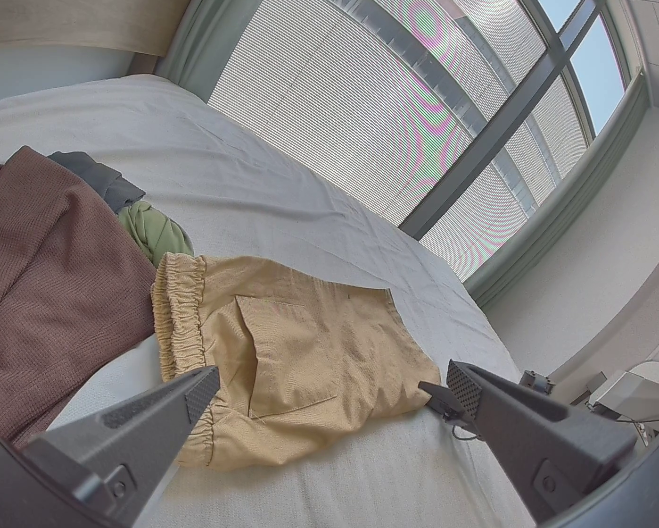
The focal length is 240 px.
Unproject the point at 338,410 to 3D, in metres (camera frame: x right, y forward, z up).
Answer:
(0.010, 0.248, -0.161)

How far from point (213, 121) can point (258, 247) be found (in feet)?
2.073

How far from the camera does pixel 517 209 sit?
1475 mm

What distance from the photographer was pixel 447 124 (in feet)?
3.810

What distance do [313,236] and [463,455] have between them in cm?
54.3

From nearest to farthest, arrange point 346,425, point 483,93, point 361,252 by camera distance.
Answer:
point 346,425, point 361,252, point 483,93

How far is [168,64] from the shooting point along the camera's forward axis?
685mm

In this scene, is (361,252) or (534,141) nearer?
(361,252)

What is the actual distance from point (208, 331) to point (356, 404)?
18.4 cm

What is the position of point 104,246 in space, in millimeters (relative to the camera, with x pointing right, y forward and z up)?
(-204, 172, 12)

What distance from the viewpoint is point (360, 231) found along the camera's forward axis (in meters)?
0.837

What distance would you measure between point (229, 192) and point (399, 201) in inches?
46.20

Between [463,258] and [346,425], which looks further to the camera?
[463,258]

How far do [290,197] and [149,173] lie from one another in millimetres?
380

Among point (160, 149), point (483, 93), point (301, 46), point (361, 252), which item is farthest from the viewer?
point (483, 93)

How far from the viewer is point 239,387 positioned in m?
0.195

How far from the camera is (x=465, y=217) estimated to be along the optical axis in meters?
1.464

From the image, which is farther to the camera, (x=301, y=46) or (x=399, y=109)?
(x=399, y=109)

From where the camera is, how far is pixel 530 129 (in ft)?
3.683

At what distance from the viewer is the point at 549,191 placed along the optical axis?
141.9 centimetres

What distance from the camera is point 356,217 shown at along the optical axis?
934 mm

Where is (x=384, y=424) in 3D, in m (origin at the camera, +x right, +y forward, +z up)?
(0.076, 0.304, -0.225)

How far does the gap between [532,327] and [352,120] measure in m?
1.979
